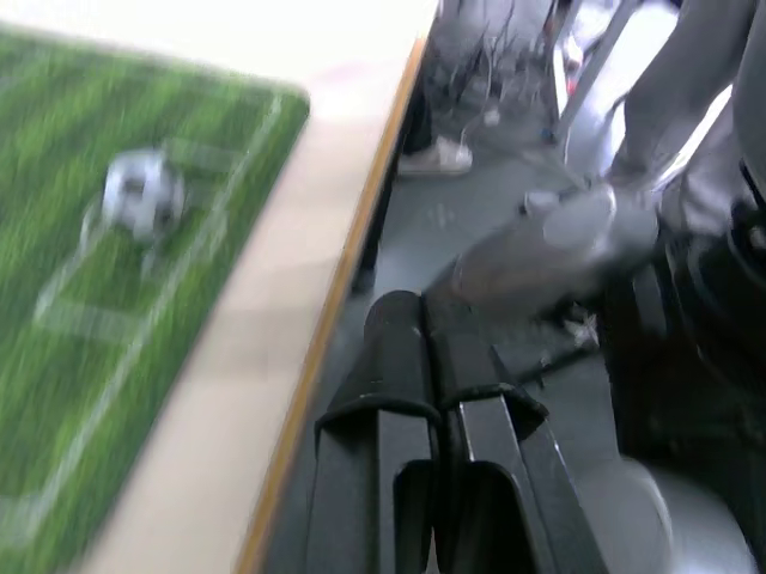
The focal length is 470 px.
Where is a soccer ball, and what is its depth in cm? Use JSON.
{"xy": [141, 203], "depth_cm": 15.2}
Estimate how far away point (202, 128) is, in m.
0.185
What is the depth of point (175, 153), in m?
0.173
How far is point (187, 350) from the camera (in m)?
0.122
